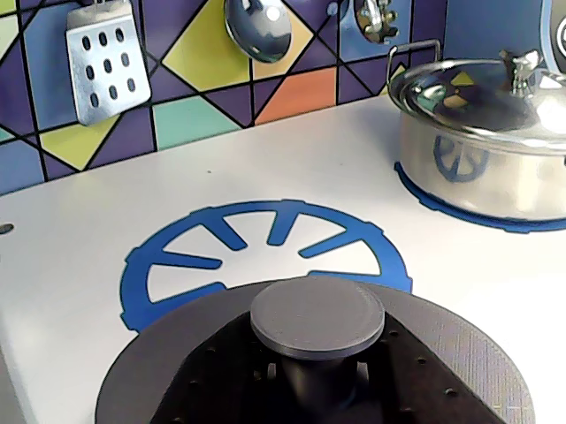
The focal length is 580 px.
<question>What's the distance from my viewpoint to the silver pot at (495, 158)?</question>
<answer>About 22.3 cm</answer>
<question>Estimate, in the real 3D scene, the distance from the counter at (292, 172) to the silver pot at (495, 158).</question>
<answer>About 9.7 cm</answer>
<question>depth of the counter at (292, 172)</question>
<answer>About 27.7 cm</answer>
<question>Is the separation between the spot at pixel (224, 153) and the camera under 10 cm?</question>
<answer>No</answer>
